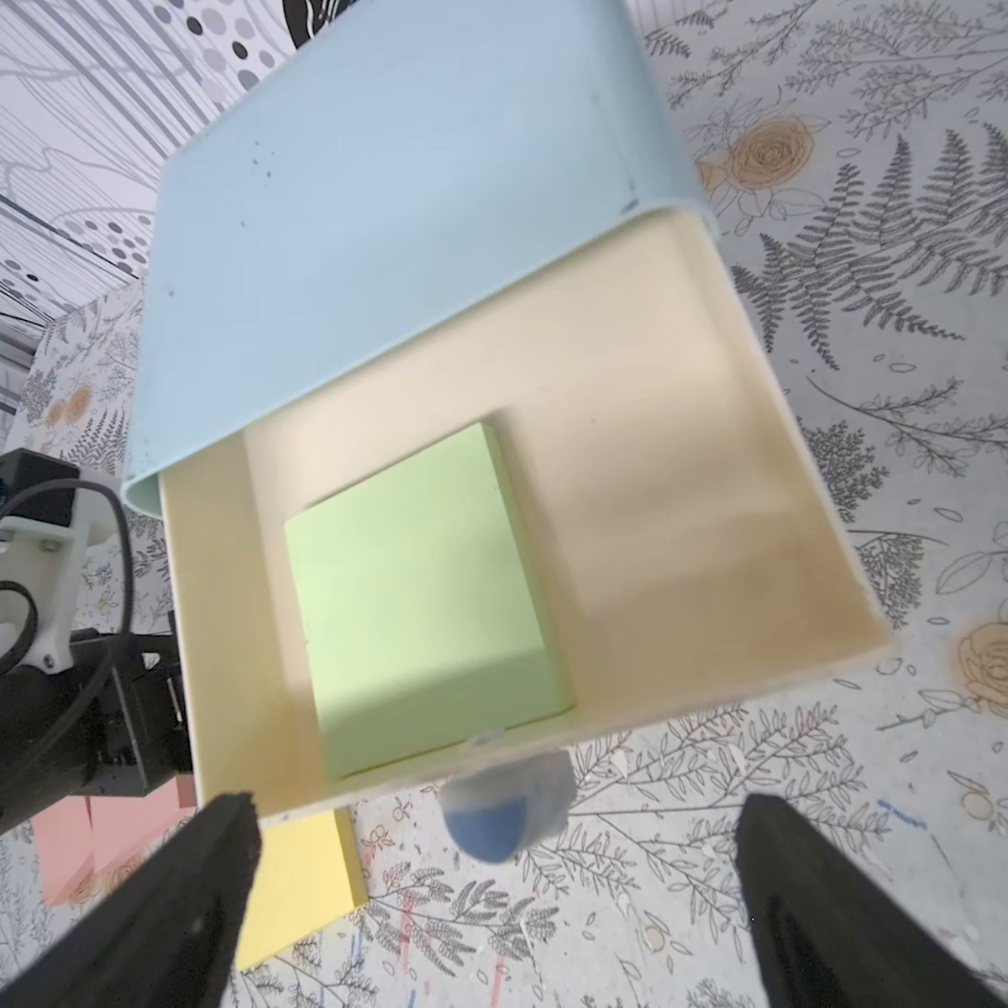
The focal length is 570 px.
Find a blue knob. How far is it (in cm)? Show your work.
Position in the image: (489, 821)
Opposite edges: (501, 764), (524, 850)
Apparent span = sqrt((524 - 501)^2 + (850 - 764)^2) = 89 px
Physical span: about 1.8 cm
Depth = focal length * physical span / apparent span = 570 * 1.8 / 89 = 11.5 cm
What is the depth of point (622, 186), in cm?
11.1
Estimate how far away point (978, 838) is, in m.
0.18
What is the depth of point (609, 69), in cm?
12.3
